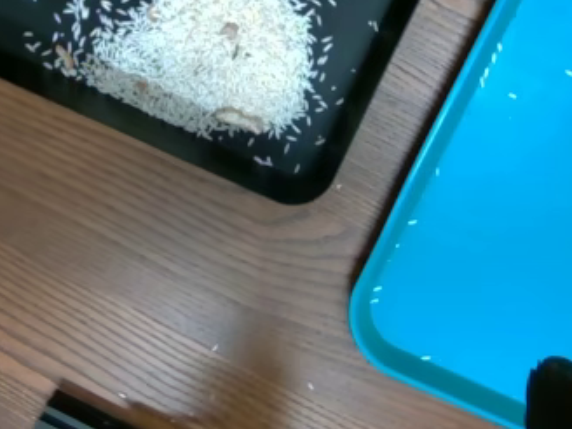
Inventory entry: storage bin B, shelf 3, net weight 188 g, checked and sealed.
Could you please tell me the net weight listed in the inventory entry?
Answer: 188 g
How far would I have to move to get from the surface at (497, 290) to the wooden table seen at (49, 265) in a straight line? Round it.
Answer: approximately 30cm
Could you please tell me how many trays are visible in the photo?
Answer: There are two trays visible.
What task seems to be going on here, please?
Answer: Moving or sorting rice-like grains
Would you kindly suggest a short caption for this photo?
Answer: White grains on black and blue trays
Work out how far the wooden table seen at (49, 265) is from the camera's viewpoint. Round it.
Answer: approximately 38cm
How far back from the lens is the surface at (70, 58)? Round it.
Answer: approximately 34cm
